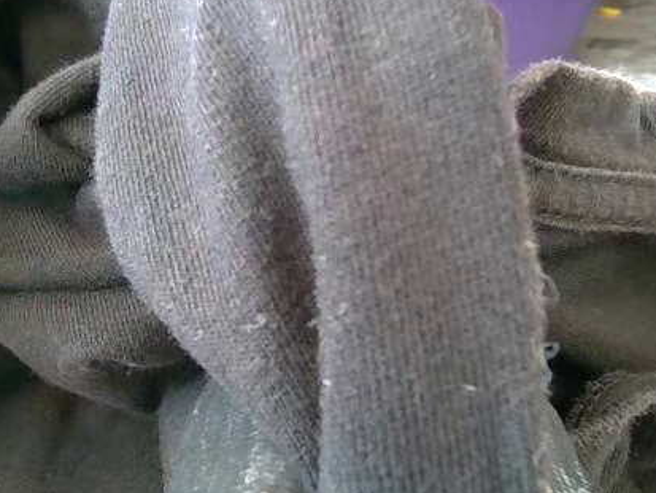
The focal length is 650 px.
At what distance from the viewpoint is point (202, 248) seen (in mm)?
56

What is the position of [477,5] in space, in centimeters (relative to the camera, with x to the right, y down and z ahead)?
(1.2, -2.0, 5.2)

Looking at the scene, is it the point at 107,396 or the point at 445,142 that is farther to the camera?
the point at 107,396

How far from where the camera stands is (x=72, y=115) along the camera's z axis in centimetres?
7.5

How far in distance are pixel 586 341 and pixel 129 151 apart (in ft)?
0.24

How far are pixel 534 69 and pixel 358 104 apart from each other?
0.194ft

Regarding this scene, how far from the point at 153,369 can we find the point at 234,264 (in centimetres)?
3.0

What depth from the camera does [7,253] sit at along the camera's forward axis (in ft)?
0.25

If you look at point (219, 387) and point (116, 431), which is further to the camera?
point (116, 431)

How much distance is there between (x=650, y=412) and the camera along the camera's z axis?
0.342ft

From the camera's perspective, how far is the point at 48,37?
89mm

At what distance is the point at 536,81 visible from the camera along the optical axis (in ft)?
0.32

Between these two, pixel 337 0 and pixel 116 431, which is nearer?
pixel 337 0

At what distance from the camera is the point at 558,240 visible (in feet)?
0.33

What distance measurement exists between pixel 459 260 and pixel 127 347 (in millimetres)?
40

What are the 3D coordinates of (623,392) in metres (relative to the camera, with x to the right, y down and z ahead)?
(0.042, 0.020, 0.094)

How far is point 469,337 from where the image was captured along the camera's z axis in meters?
0.05

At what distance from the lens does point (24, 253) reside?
7.7 cm

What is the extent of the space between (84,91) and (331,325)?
4.3 centimetres

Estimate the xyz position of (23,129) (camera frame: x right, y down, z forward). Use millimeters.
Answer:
(-36, -14, 73)
